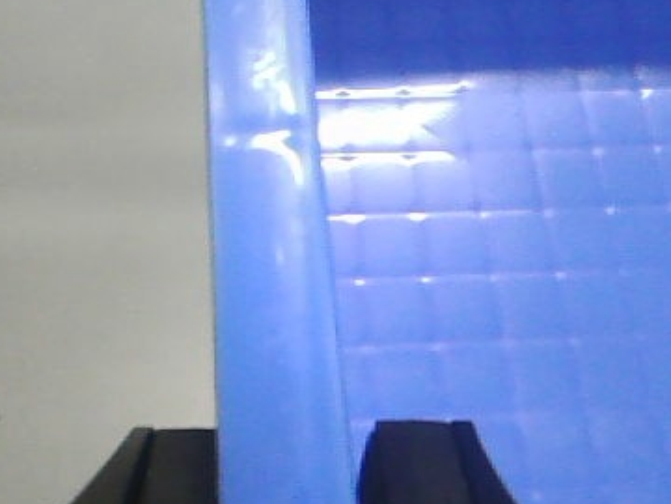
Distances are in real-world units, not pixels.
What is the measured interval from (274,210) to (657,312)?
0.648 feet

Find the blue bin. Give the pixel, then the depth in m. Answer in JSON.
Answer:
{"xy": [604, 374], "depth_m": 0.257}

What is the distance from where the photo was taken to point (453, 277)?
0.274 metres

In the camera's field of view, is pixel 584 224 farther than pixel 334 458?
Yes

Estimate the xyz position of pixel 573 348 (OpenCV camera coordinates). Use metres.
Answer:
(0.066, 0.026, 0.262)

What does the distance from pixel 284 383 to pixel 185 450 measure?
1.3 centimetres

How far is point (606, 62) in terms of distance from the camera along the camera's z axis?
0.295 m

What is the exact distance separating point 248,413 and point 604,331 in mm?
185

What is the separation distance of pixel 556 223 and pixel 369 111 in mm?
71

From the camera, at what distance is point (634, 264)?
272 millimetres

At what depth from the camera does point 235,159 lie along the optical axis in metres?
0.095

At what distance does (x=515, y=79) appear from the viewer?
11.74 inches

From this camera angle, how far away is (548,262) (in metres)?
0.272

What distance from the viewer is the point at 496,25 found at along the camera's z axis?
12.22 inches

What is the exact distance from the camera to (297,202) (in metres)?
0.092

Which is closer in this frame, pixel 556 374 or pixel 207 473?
pixel 207 473

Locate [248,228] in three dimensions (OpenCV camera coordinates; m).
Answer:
(-0.009, -0.002, 0.092)
